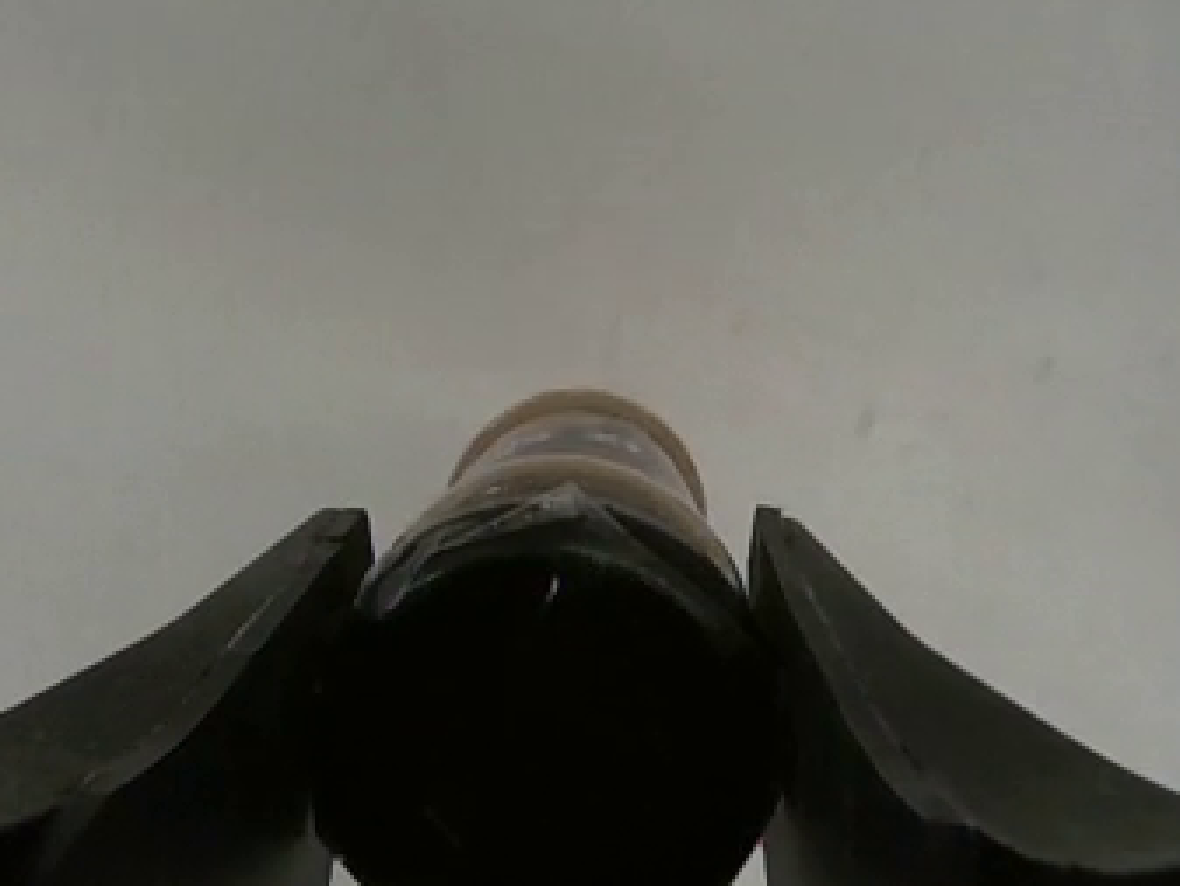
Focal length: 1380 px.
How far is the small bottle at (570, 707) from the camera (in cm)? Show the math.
Physical size: about 4.2 cm
Opposite edges: (380, 557), (751, 850)
Size in the image = sqrt((751 - 380)^2 + (850 - 557)^2) = 473 px
Distance from the camera = focal length * physical size / size in the image = 1380 * 4.2 / 473 = 12.3 cm
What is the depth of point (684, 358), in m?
0.341
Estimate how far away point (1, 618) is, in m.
0.337
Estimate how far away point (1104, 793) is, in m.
0.076
